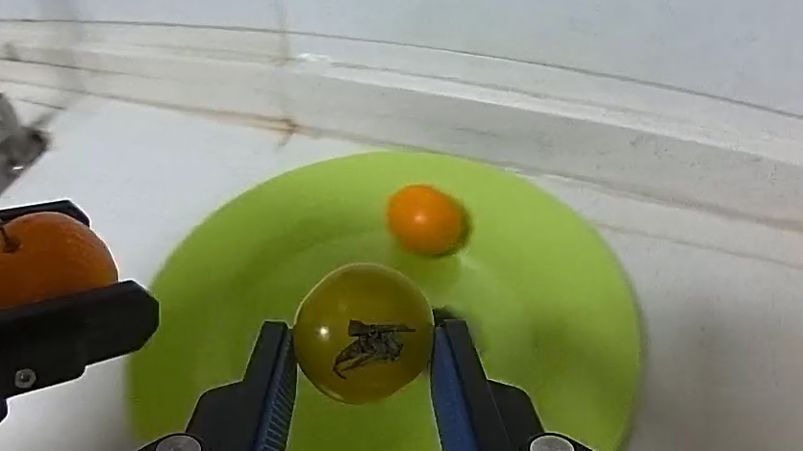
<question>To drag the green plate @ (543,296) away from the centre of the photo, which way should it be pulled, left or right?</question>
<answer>right</answer>
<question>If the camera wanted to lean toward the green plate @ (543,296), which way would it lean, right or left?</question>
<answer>right</answer>
